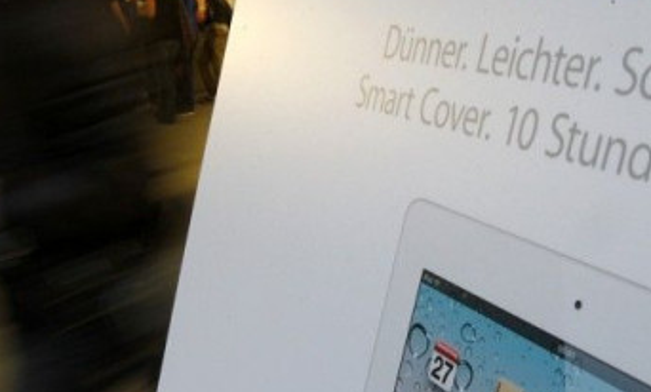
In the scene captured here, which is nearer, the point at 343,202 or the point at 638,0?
the point at 638,0

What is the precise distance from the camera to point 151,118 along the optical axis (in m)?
1.82

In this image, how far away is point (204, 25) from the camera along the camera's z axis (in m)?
9.11

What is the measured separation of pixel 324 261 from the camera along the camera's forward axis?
77cm

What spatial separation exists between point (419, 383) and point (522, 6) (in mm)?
293

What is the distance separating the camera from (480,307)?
597 millimetres

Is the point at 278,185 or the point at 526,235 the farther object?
the point at 278,185

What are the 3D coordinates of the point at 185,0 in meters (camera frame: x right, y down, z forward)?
(-1.30, -1.82, 7.84)

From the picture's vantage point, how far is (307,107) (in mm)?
816

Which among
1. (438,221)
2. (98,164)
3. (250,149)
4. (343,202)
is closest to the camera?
(438,221)

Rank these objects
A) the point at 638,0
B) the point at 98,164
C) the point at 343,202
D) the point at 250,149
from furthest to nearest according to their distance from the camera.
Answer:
the point at 98,164 → the point at 250,149 → the point at 343,202 → the point at 638,0

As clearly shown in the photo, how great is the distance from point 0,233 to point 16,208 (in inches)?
3.5

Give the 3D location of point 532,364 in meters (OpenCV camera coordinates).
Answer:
(0.14, 0.11, 0.55)

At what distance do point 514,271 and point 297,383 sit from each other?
296mm

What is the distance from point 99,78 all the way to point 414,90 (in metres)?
1.15

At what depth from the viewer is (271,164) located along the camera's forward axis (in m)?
0.86

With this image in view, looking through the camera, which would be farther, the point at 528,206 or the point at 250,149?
the point at 250,149

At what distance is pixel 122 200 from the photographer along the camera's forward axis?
5.85ft

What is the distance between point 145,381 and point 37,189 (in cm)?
53

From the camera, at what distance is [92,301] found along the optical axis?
71.2 inches

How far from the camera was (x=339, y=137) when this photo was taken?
2.52ft

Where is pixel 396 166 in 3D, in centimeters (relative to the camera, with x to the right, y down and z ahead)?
(6, -2, 69)

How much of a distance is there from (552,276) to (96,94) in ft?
4.40
